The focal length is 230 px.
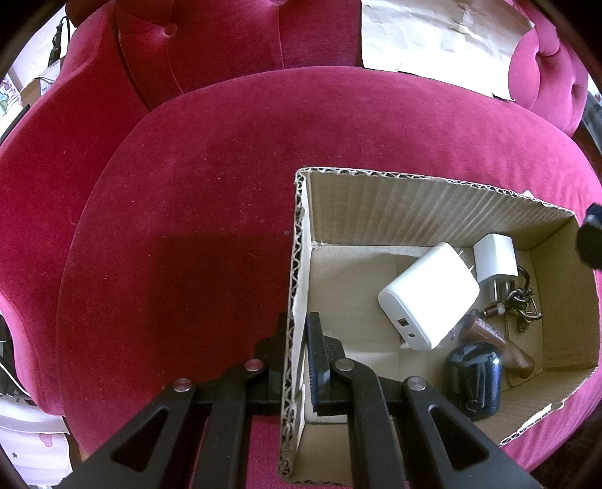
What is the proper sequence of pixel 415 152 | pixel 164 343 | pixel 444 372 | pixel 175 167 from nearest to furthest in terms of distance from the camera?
pixel 444 372
pixel 164 343
pixel 415 152
pixel 175 167

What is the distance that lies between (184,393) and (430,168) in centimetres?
22.3

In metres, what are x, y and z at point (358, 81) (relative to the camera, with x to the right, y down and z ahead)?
(0.078, -0.230, 0.226)

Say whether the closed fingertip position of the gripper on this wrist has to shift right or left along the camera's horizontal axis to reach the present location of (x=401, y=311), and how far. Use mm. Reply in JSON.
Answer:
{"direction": "right", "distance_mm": 52}

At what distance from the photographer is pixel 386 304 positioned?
11.6 cm

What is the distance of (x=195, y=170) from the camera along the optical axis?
0.19 metres

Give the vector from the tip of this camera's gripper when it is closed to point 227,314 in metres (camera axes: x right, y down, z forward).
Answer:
(-0.044, 0.000, 0.007)

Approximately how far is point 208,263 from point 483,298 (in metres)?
0.20

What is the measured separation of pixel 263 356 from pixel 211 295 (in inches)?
2.92

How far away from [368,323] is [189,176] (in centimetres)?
19.1

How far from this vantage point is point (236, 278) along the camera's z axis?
14.6cm

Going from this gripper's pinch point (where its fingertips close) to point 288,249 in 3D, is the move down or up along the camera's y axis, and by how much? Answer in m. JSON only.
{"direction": "up", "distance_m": 0.041}

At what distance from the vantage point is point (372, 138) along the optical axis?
0.599 ft

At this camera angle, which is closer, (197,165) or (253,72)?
(197,165)

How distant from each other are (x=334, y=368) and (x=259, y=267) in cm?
8.7

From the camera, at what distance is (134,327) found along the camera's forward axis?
13.9cm

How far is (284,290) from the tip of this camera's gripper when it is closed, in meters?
0.02

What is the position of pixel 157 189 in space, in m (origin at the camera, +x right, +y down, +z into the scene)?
(-0.137, -0.067, 0.187)

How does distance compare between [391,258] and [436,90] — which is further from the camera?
[436,90]

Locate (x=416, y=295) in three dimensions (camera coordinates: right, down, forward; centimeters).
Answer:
(6.0, 1.8, 10.5)

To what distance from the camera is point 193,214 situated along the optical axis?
0.17m

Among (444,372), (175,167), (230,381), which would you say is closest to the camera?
(230,381)

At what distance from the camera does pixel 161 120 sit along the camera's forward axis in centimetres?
24.7

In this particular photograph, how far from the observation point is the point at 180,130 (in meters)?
0.22

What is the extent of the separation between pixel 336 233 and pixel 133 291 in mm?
161

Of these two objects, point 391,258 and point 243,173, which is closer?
point 391,258

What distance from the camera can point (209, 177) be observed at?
18.3cm
